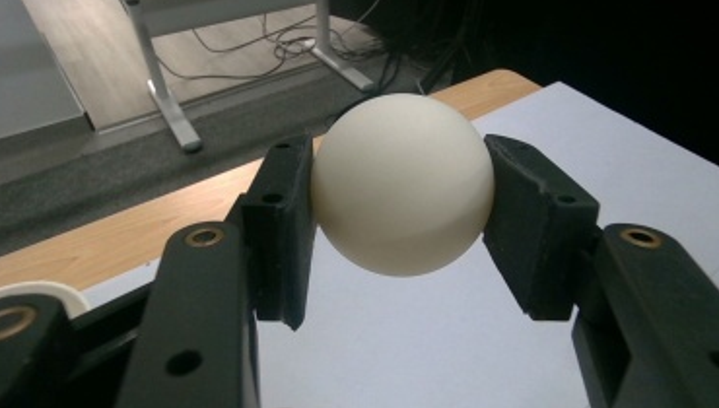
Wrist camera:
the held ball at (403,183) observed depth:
0.10 meters
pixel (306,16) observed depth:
2.50 meters
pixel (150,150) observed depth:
1.57 meters
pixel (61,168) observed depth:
1.48 meters
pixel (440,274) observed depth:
0.37 meters
